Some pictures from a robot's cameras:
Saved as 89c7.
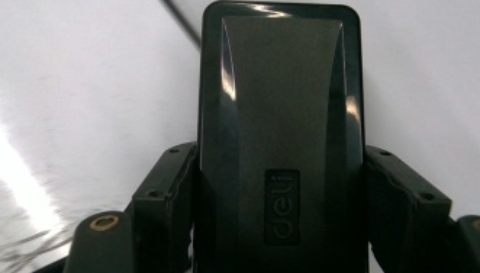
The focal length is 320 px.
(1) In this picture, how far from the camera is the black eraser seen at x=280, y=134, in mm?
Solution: 79 millimeters
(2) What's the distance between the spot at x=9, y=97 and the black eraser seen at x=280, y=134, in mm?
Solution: 101 millimeters
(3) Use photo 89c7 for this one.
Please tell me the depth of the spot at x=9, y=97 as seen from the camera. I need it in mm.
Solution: 115 millimeters
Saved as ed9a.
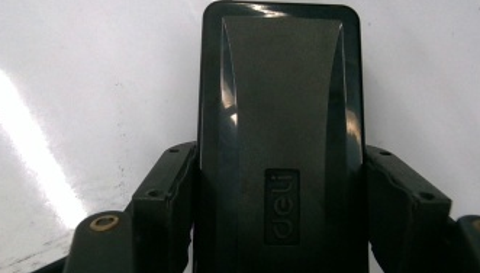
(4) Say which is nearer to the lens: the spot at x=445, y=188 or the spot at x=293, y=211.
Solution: The spot at x=293, y=211
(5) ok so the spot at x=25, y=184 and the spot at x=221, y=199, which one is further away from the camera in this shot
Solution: The spot at x=25, y=184
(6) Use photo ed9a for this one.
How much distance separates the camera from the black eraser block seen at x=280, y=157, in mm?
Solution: 77 millimeters
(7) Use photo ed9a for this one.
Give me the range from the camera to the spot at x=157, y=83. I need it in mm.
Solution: 124 millimeters
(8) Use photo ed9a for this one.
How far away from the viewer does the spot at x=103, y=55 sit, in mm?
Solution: 124 millimeters
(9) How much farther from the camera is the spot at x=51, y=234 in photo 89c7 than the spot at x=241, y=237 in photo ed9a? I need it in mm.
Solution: 35 millimeters
